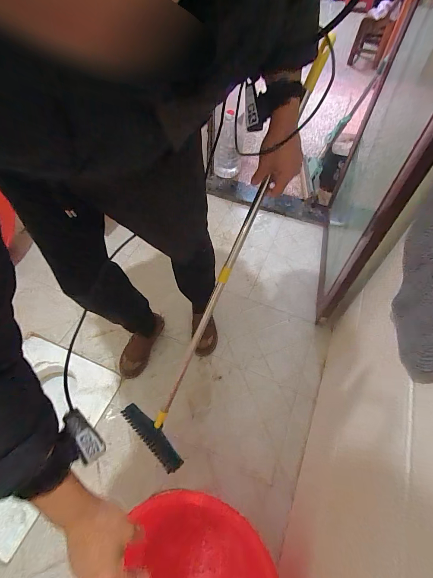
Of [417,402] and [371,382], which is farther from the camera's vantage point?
[371,382]

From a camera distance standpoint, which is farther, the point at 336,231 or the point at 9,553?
the point at 336,231

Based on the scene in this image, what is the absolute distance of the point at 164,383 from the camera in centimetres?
104.3

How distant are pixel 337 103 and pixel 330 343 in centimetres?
211.1

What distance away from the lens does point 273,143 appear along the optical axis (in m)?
0.51

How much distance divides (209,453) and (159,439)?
213 mm

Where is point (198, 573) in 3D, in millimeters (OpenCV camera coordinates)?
(-45, 693, 690)

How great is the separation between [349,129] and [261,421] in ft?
4.65

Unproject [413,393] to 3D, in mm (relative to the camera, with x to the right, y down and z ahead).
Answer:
(296, 156, 429)

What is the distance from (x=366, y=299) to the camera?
83.7 centimetres

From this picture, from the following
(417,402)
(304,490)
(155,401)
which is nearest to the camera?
(417,402)

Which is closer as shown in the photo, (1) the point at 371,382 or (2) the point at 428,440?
(2) the point at 428,440

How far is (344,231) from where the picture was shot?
107.8cm

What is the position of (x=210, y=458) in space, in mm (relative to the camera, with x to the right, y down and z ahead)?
(-18, 532, 896)

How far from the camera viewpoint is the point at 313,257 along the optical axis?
1.34 metres

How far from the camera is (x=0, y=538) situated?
2.459 feet

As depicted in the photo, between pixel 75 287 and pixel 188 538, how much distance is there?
69.4cm

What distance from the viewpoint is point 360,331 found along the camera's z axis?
2.563 ft

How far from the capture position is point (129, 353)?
102.9cm

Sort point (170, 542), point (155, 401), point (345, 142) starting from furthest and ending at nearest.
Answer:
point (345, 142) > point (155, 401) > point (170, 542)

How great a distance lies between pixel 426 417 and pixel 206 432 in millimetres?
710

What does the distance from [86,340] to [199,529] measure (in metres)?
0.73

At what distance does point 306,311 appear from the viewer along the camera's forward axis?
1.19 m
